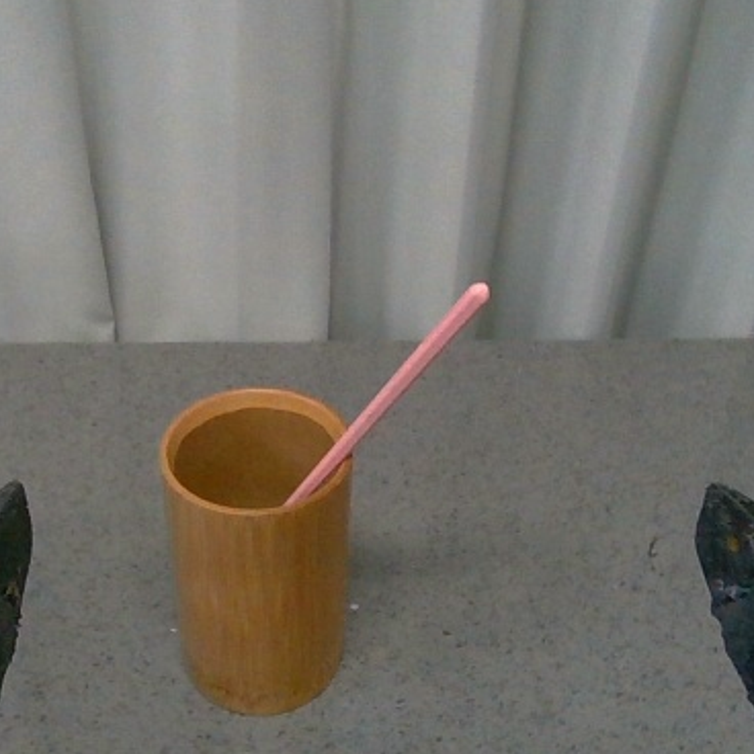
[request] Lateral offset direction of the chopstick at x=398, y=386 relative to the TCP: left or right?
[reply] right
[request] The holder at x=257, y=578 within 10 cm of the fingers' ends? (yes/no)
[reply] No.
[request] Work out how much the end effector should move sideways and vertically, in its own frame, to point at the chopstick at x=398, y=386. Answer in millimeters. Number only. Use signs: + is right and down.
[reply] 36, 106
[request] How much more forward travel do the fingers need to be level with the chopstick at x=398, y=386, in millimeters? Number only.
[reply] 179
